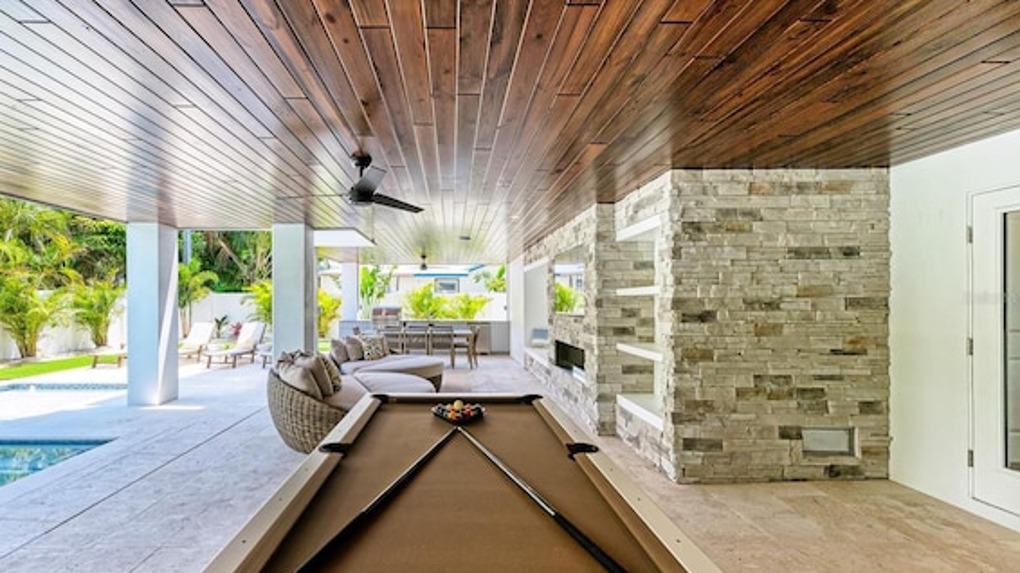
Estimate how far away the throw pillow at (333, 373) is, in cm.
510.4
